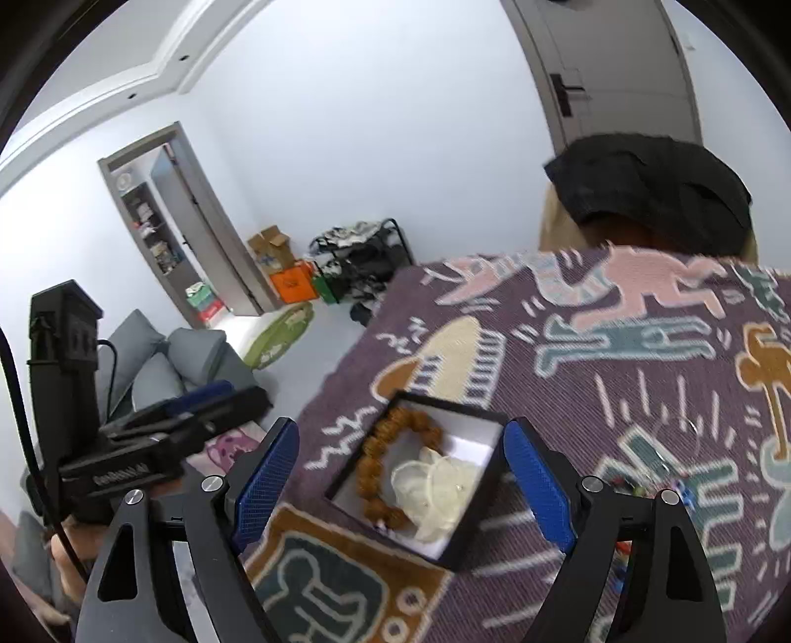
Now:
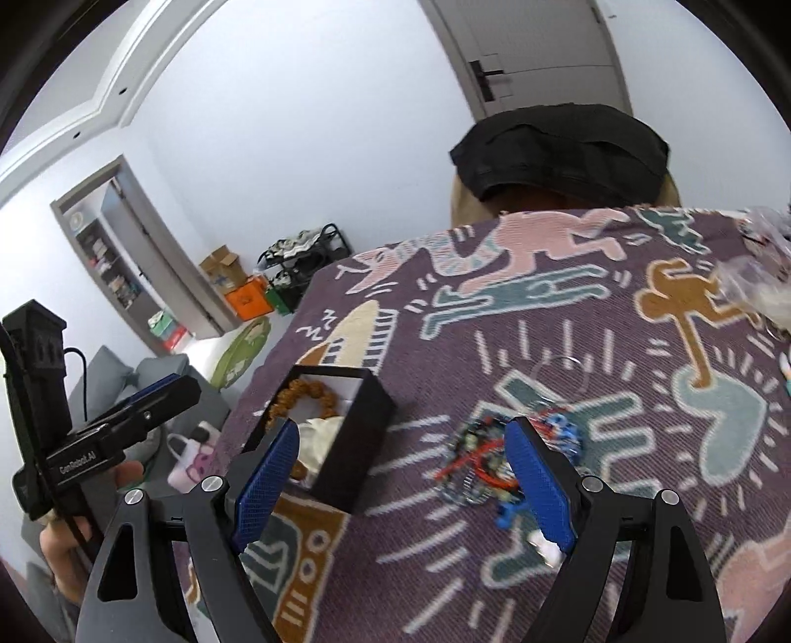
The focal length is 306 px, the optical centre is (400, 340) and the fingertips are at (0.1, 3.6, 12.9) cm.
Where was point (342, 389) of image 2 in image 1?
[451, 424]
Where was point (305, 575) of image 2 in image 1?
[391, 636]
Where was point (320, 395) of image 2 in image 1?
[424, 429]
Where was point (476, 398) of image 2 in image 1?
[599, 452]
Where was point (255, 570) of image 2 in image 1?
[317, 618]
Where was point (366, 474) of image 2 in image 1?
[477, 528]
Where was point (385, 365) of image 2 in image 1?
[496, 400]
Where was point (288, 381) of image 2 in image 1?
[388, 408]
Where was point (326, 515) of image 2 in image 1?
[421, 570]
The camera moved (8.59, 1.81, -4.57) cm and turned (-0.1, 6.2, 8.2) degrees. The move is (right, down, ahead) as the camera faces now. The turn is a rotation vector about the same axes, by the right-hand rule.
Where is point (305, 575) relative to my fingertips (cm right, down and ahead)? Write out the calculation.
In image 1: (391, 636)
Lens distortion: too large to triangulate
Depth by eye ≈ 18.7 cm
Right of the camera ≈ -7.8 cm
Down from the camera ≈ 19.4 cm
Offset = (right, down, depth) - fingertips = (-7.8, 19.4, 18.7) - (0.1, 3.6, 12.9) = (-7.9, 15.8, 5.8) cm
Would the fingertips close on that exact spot? no
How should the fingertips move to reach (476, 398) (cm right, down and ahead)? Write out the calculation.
In image 1: (599, 452)
Lens distortion: too large to triangulate
Depth by eye ≈ 26.1 cm
Right of the camera ≈ 6.7 cm
Down from the camera ≈ 5.1 cm
Offset = (right, down, depth) - fingertips = (6.7, 5.1, 26.1) - (0.1, 3.6, 12.9) = (6.6, 1.5, 13.2) cm
Would the fingertips close on that exact spot? no
